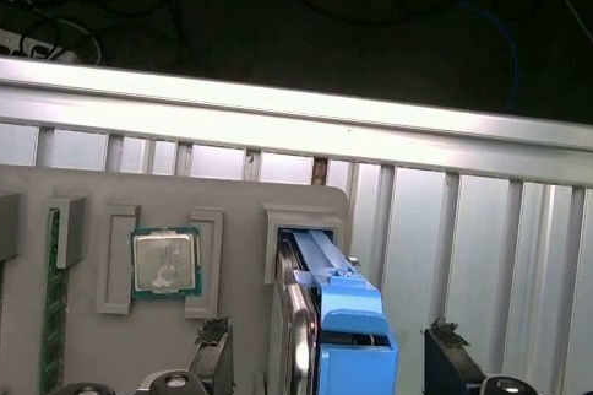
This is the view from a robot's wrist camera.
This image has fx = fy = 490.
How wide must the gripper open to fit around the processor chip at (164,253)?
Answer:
35mm
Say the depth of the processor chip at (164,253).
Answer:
260mm
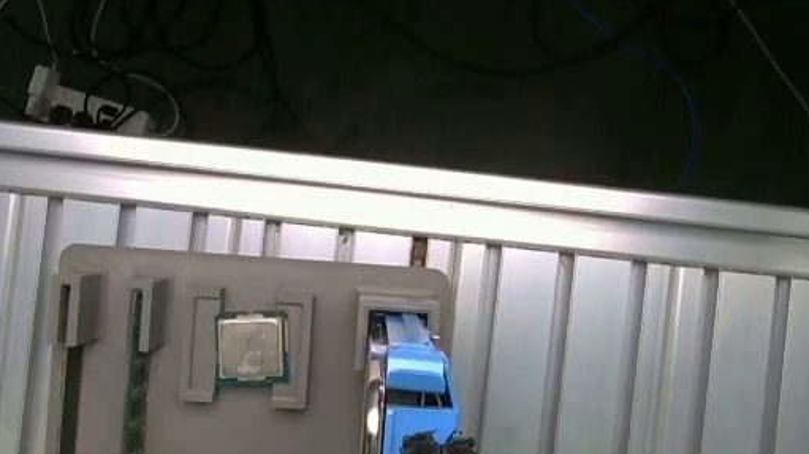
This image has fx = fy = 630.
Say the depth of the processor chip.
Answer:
316mm
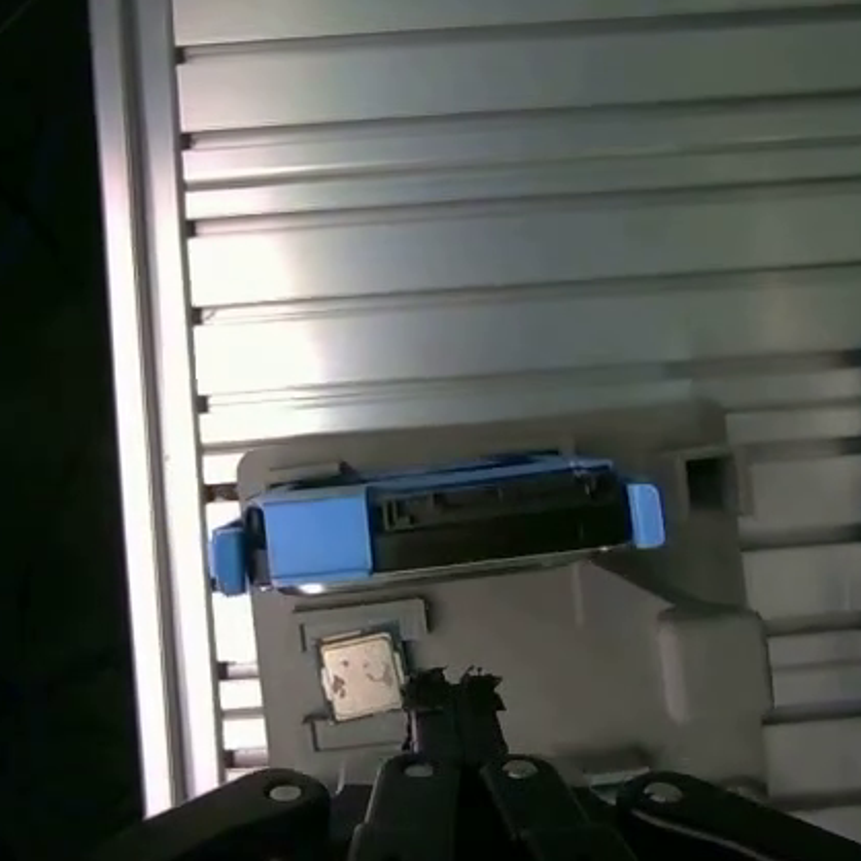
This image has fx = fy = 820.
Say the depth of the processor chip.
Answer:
343mm
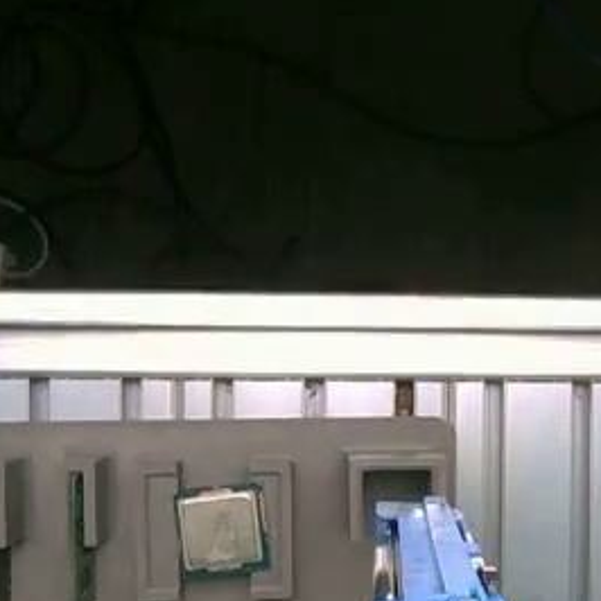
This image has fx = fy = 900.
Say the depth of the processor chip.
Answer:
372mm
